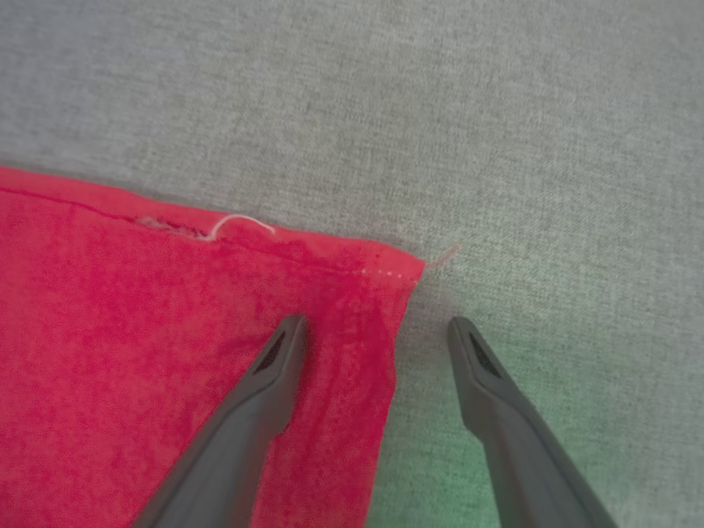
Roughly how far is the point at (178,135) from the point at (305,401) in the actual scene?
3in

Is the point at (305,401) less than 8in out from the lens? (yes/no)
yes

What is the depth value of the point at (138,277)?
4in

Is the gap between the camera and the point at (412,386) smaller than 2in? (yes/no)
no

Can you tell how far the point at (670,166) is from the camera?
5in

